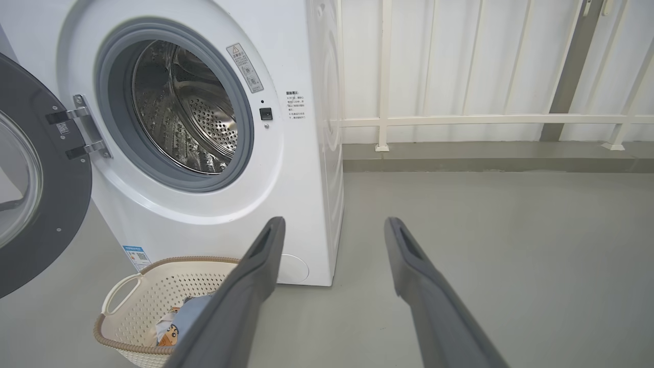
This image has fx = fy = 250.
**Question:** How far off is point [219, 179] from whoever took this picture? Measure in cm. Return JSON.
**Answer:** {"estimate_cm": 53.5}

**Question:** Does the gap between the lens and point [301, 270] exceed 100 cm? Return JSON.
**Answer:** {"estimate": false}

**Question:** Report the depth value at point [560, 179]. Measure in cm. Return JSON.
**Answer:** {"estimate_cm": 101.0}

